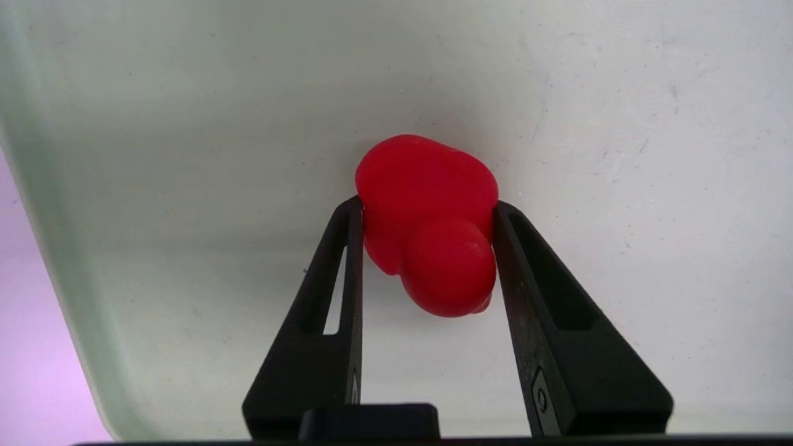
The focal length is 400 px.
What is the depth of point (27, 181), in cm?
14.2
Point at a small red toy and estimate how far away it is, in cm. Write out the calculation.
Pixel: (428, 188)
Opposite edges: (422, 308), (428, 138)
Size in the image = sqrt((428 - 422)**2 + (308 - 138)**2) = 170 px
True size ~ 5.4 cm
Distance = focal length * true size / size in the image = 400 * 5.4 / 170 = 12.7 cm
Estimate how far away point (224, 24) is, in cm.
12.5
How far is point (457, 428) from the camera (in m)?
0.16
